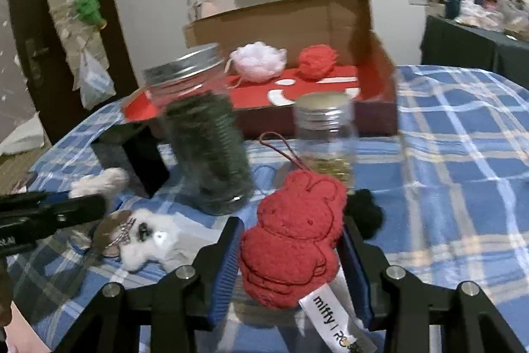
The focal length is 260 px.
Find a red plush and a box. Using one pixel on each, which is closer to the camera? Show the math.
Red plush: at (287, 256), depth ~ 9.5 cm
Box: at (336, 20), depth ~ 42.4 cm
Depths: 9.5 < 42.4
Closer to the camera: red plush
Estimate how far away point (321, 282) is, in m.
0.094
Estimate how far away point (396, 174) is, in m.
0.211
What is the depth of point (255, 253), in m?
0.100
